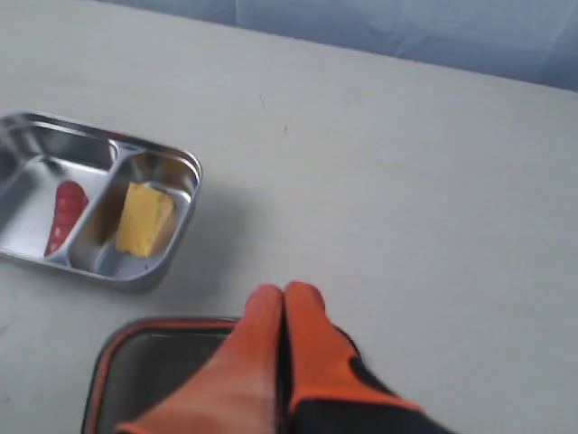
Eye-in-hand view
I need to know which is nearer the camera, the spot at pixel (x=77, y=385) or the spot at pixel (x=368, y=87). spot at pixel (x=77, y=385)
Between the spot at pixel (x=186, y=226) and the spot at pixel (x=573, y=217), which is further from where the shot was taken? spot at pixel (x=573, y=217)
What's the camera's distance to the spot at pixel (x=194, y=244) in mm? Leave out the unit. 447
